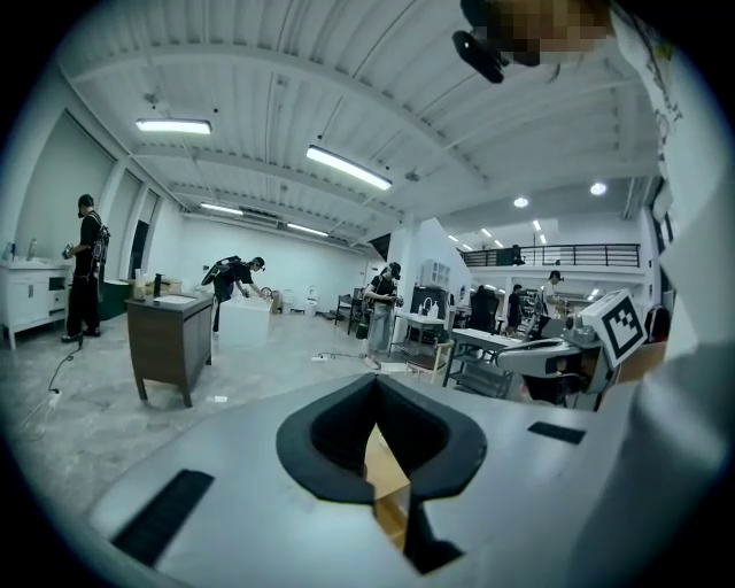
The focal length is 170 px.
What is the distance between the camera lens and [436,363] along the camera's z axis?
5.014 feet

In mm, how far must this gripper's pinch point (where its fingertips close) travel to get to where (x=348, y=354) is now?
2845

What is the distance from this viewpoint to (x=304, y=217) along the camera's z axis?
4.217 meters

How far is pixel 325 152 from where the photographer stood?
1.661 m

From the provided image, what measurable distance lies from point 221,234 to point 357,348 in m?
5.185

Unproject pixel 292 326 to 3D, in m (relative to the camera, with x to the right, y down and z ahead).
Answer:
(-1.852, 0.843, 3.785)

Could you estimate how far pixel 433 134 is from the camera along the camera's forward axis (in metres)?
1.401

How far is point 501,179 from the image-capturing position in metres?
1.786

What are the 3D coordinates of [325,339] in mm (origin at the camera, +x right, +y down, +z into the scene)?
(-931, 985, 3358)

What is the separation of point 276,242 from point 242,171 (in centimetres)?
272.0

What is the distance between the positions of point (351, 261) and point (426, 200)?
12.013 feet

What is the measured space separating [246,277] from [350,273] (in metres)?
3.853

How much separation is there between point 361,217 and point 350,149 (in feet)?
7.646

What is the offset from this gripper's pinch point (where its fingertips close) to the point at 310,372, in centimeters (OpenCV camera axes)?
(-74.7, 94.2, 180.8)

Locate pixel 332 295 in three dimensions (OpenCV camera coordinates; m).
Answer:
(-1.354, 0.175, 5.873)

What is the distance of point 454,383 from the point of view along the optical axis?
6.903ft

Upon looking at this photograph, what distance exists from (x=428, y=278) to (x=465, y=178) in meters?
2.819

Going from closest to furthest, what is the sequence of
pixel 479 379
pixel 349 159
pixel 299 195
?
pixel 479 379
pixel 349 159
pixel 299 195

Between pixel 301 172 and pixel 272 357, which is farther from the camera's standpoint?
pixel 301 172

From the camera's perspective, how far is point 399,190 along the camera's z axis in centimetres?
279.7

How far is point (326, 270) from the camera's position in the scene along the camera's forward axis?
5.778 meters

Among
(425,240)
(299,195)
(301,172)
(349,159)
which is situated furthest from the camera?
(425,240)

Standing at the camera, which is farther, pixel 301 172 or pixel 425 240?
pixel 425 240

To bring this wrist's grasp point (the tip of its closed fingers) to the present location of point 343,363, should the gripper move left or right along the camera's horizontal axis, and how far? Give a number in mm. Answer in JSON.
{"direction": "left", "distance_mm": 407}

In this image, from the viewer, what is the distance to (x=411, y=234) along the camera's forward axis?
10.773 ft

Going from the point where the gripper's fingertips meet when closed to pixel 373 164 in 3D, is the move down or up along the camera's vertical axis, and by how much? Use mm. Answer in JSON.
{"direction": "up", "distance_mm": 1902}

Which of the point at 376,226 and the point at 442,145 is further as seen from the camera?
the point at 376,226
